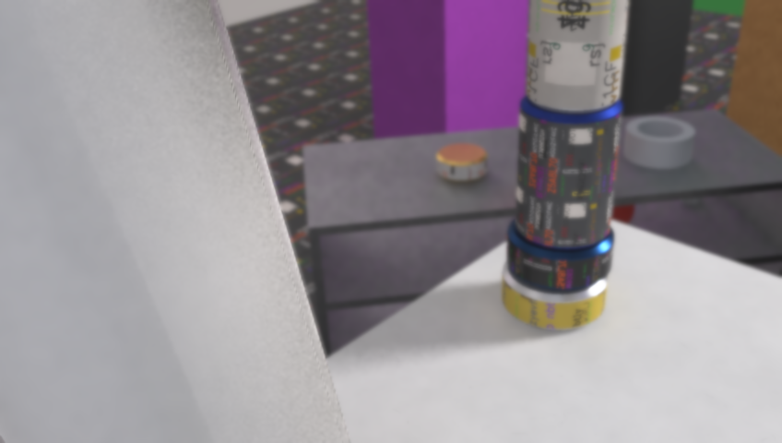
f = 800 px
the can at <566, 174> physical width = 7.1 cm.
